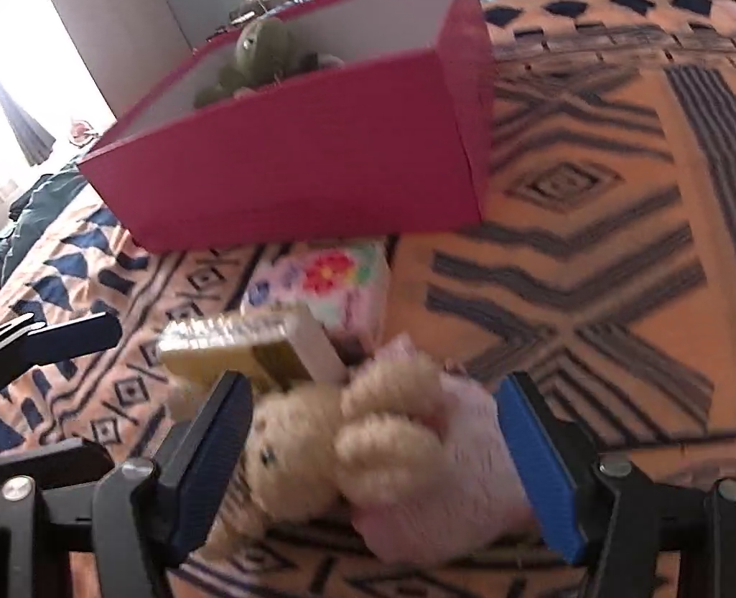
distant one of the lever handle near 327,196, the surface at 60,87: not in view
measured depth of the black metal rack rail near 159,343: no black metal rack rail visible
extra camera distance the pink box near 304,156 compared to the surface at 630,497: 16.1 cm
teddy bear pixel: 318,443
